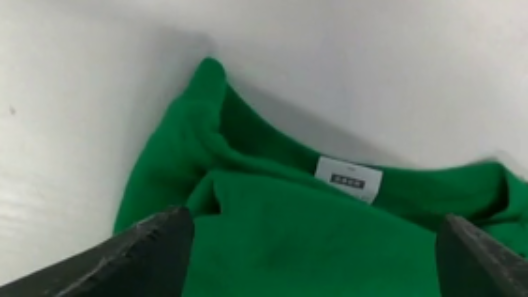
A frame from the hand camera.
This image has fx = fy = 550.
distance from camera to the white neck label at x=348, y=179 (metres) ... 0.23
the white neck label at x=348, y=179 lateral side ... right
